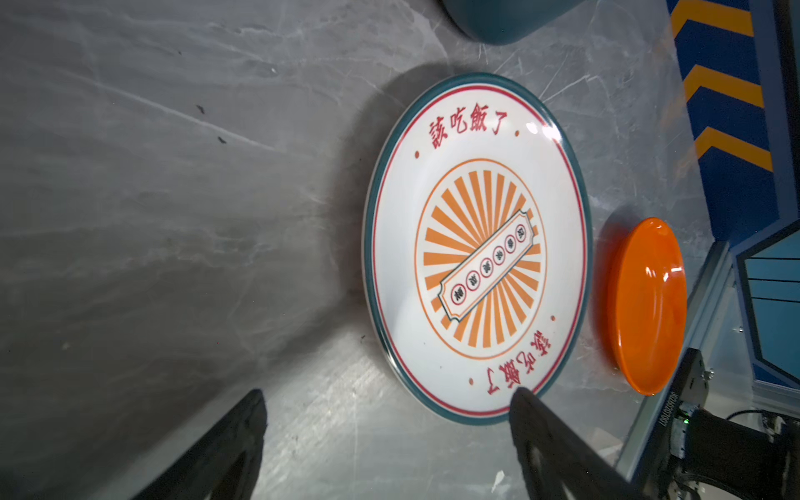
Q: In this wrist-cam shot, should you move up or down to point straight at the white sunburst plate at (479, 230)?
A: Up.
